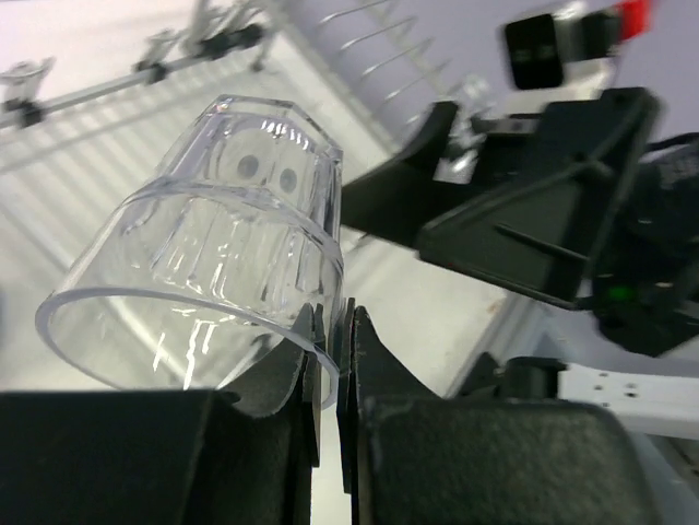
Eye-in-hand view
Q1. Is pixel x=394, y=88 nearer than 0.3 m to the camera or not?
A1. no

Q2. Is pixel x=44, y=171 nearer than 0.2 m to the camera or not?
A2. no

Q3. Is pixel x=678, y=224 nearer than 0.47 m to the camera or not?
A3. yes

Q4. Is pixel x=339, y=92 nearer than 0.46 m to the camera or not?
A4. no

